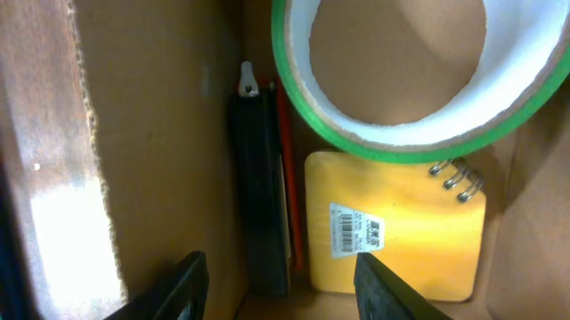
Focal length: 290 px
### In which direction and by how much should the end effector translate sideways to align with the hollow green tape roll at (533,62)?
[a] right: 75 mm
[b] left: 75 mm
[a] right: 75 mm

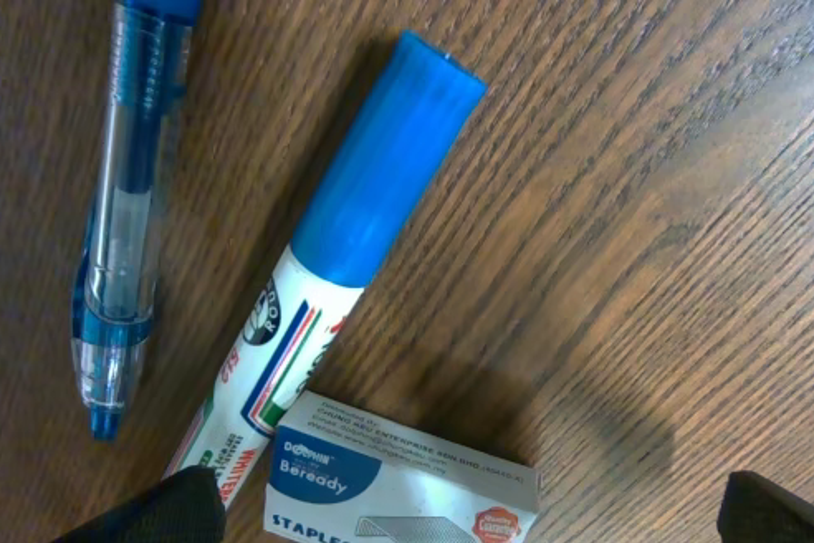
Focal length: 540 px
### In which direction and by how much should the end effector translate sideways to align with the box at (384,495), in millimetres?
left: 17 mm

